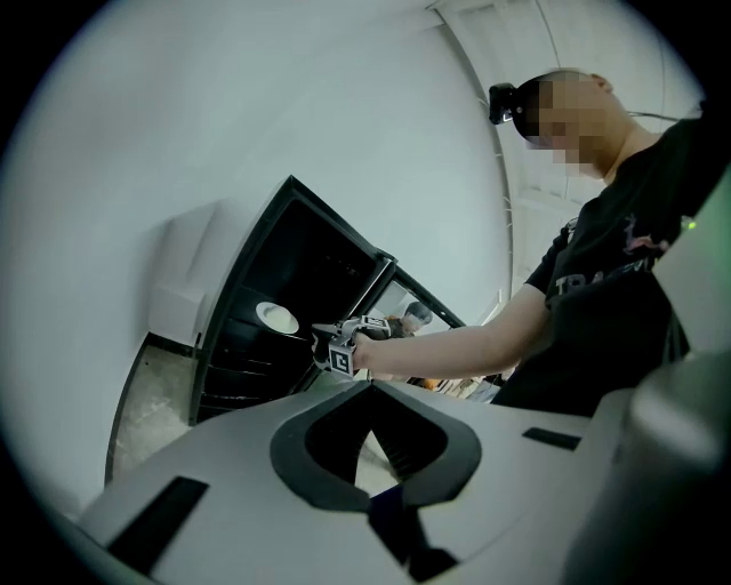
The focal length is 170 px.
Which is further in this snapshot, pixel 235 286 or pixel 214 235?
pixel 214 235

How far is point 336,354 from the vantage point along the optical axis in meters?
0.310

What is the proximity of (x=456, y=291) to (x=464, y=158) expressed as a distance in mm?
1461

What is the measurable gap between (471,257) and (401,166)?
1.401m

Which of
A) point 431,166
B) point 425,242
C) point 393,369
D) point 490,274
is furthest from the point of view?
point 490,274

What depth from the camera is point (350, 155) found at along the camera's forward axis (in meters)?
0.755

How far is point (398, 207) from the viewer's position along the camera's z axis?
3.484 feet

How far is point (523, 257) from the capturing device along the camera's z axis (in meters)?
2.491

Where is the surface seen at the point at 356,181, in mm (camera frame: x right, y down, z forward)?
(-59, -623, 845)

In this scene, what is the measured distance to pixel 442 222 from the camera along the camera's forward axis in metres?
1.336

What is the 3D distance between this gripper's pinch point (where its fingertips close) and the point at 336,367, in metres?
0.231

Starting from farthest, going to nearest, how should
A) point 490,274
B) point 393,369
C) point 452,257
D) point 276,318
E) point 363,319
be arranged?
1. point 490,274
2. point 452,257
3. point 276,318
4. point 363,319
5. point 393,369

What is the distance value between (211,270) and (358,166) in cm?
91.4

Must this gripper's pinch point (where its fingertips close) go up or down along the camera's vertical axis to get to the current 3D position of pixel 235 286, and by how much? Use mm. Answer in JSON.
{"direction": "up", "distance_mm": 73}

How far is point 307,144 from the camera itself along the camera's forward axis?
625mm

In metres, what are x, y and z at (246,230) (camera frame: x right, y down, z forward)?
(-0.560, -0.296, 0.671)

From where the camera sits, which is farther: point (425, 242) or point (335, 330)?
point (425, 242)

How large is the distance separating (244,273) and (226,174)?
56.1 centimetres

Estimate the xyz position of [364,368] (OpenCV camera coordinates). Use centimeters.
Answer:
(-0.5, 14.3, 31.5)

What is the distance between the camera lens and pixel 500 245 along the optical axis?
2.120 m

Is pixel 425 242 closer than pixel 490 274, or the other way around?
pixel 425 242

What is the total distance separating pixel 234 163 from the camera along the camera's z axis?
509 millimetres

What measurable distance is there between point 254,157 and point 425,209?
1126mm

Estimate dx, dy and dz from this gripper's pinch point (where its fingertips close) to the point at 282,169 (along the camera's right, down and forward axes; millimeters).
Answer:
(-391, -617, 521)

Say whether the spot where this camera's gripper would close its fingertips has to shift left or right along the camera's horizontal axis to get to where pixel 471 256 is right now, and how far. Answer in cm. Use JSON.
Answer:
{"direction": "right", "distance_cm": 120.1}

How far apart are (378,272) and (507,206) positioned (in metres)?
2.505

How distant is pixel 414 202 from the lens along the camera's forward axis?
1.108 m
